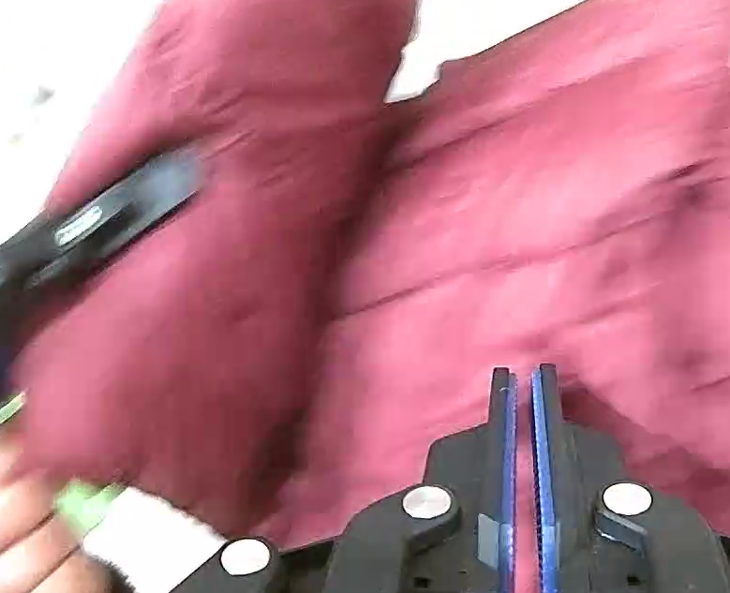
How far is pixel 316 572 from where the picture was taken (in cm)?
8.0

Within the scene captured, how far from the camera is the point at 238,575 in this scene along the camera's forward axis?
0.072m

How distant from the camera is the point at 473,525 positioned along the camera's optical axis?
81 mm

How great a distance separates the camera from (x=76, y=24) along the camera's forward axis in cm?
80.3

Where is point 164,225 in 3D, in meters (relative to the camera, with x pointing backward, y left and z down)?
(-0.143, 0.052, -0.017)

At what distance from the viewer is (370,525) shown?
0.078 meters

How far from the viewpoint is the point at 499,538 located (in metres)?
0.078

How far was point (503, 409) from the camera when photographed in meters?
0.107

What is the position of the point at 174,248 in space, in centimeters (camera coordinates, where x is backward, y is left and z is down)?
(-14.1, 4.9, -1.1)

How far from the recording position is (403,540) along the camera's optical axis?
0.244 ft

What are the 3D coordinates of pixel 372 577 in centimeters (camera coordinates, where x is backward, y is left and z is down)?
(-6.8, 0.1, 3.5)

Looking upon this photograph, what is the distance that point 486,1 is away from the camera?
371 millimetres
